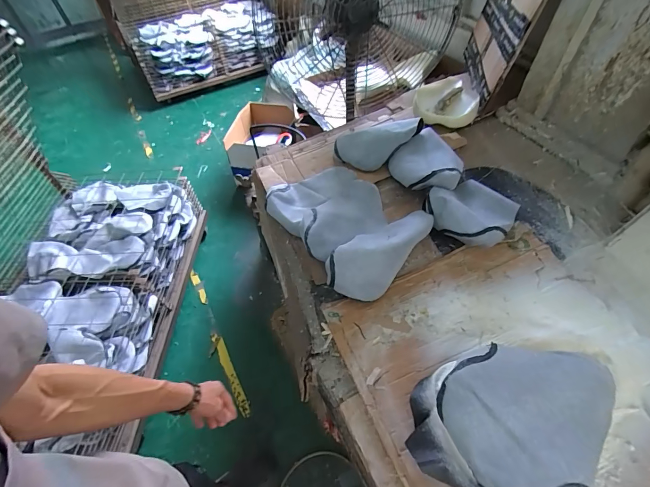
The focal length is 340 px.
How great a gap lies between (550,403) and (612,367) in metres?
0.254

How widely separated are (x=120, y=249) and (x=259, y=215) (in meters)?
0.606

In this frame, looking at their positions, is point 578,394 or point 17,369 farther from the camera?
point 578,394

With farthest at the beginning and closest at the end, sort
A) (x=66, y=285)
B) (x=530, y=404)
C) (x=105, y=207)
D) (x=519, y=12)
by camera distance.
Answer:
(x=105, y=207)
(x=66, y=285)
(x=519, y=12)
(x=530, y=404)

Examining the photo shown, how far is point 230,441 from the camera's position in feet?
4.153

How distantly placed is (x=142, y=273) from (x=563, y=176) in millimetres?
1497

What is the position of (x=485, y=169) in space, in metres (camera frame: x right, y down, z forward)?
(0.456, -0.212, 0.961)

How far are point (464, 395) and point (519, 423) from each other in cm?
7.4

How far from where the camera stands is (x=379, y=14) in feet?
3.470

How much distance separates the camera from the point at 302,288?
83.9 cm

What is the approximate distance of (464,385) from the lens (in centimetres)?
47.4

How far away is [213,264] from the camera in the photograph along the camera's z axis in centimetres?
179.5

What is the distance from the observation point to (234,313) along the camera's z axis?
162.8 centimetres

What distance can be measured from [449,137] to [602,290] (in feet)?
1.848

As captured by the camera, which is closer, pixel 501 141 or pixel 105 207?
pixel 501 141

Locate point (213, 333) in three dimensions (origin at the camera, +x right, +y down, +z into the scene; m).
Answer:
(-0.514, 0.416, 1.561)

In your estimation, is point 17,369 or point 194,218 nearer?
point 17,369

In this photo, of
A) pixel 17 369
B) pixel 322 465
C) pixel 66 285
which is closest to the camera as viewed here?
pixel 17 369

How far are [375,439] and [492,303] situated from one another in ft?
1.236

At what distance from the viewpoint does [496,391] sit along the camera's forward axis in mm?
476

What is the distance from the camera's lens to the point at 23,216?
1691mm

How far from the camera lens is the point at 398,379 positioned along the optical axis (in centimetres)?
65.9

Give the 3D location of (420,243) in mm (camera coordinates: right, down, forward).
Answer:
(240, 1, 851)
